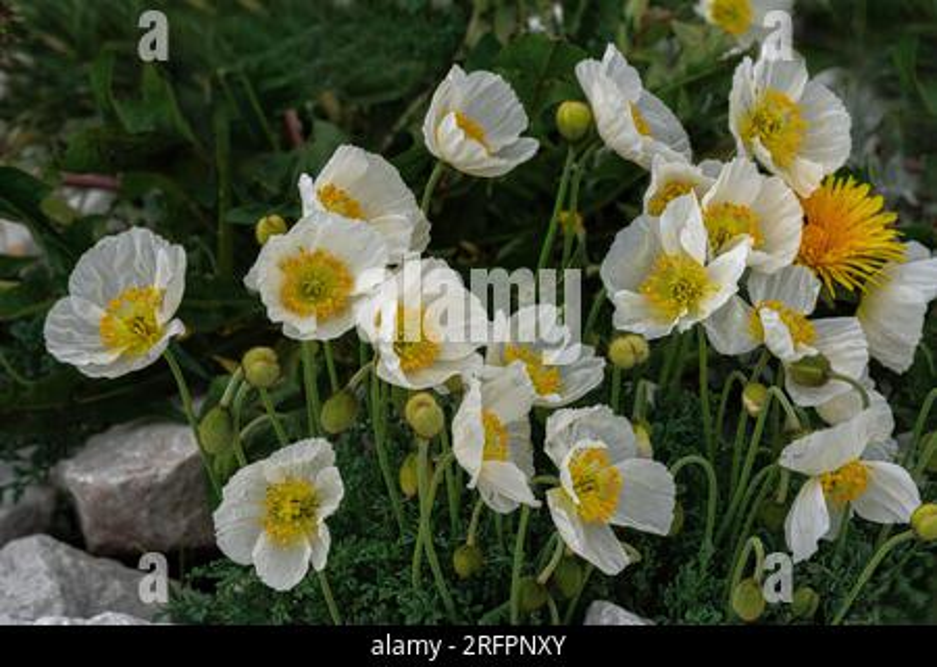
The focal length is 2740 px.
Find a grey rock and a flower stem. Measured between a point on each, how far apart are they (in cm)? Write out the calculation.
Grey rock: pixel (140, 490), depth ≈ 86.6 cm
Flower stem: pixel (192, 417), depth ≈ 74.5 cm
Offset across the image ≈ 3.9 cm
Depth offset = 86.6 - 74.5 = 12.1 cm
Distance = √(offset across the image² + depth offset²) = √(3.9² + 12.1²) = 12.7 cm
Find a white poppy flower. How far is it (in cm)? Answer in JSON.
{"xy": [604, 484], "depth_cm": 71.3}
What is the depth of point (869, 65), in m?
0.99
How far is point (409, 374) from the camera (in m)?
0.70
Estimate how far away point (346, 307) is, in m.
0.72
